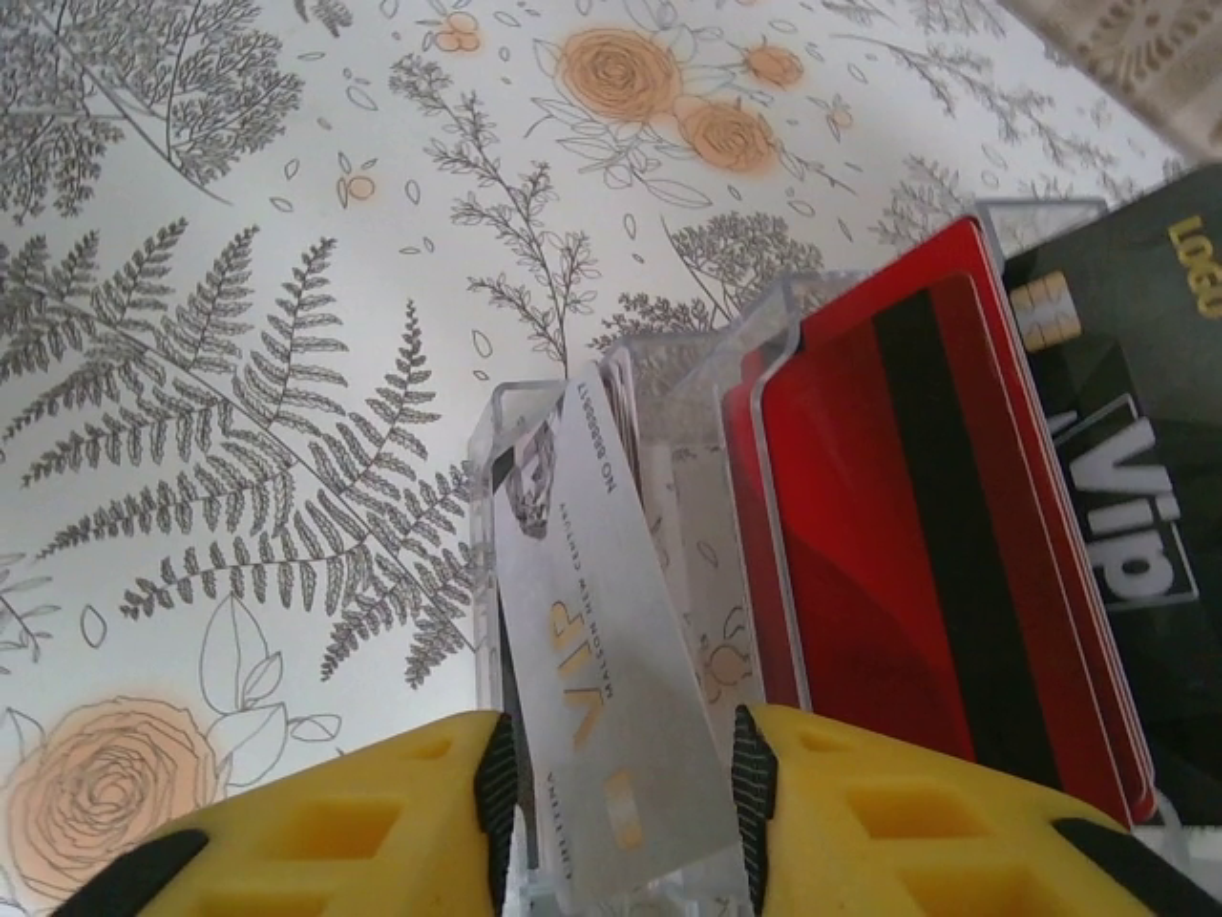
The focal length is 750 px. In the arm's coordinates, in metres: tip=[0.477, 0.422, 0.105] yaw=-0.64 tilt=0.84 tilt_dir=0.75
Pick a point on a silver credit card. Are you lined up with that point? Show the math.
Silver credit card: pixel (596, 640)
Where the gripper would land if it went straight down: (582, 748)
Offset right in the picture ≈ 0.002 m
Offset up in the picture ≈ 0.018 m
Picture right, in the arm's axes = (cos(yaw), sin(yaw)) = (cos(-0.64), sin(-0.64)) = (0.802, -0.597)
Picture up, in the arm's axes = (-sin(yaw), cos(yaw)) = (0.597, 0.802)
Move = offset right * picture right + offset up * picture up = 0.002 * (0.802, -0.597) + 0.018 * (0.597, 0.802) = (0.012, 0.013) m
Goal = tip + move = (0.477, 0.422) + (0.012, 0.013) = (0.489, 0.435) m
Distance to move = sqrt(0.012^2 + 0.013^2) = 0.018 m
Lined up (within 0.02 m)? 0.018 < 0.02, so yes
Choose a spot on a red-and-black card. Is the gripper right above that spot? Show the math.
Red-and-black card: pixel (898, 535)
Where the gripper would land if it went straight down: (582, 748)
Offset right in the picture ≈ 0.046 m
Offset up in the picture ≈ 0.030 m
Picture right, in the arm's axes = (cos(yaw), sin(yaw)) = (cos(-0.64), sin(-0.64)) = (0.802, -0.597)
Picture up, in the arm's axes = (-sin(yaw), cos(yaw)) = (0.597, 0.802)
Move = offset right * picture right + offset up * picture up = 0.046 * (0.802, -0.597) + 0.030 * (0.597, 0.802) = (0.055, -0.003) m
Goal = tip + move = (0.477, 0.422) + (0.055, -0.003) = (0.532, 0.419) m
Distance to move = sqrt(0.055^2 + (-0.003)^2) = 0.055 m
Lined up (within 0.02 m)? 0.055 >= 0.02, so no
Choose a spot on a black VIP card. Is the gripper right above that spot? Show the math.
Black VIP card: pixel (1127, 440)
Where the gripper would land if it went straight down: (582, 748)
Offset right in the picture ≈ 0.073 m
Offset up in the picture ≈ 0.039 m
Picture right, in the arm's axes = (cos(yaw), sin(yaw)) = (cos(-0.64), sin(-0.64)) = (0.802, -0.597)
Picture up, in the arm's axes = (-sin(yaw), cos(yaw)) = (0.597, 0.802)
Move = offset right * picture right + offset up * picture up = 0.073 * (0.802, -0.597) + 0.039 * (0.597, 0.802) = (0.082, -0.012) m
Goal = tip + move = (0.477, 0.422) + (0.082, -0.012) = (0.559, 0.410) m
Distance to move = sqrt(0.082^2 + (-0.012)^2) = 0.083 m
Lined up (within 0.02 m)? 0.083 >= 0.02, so no
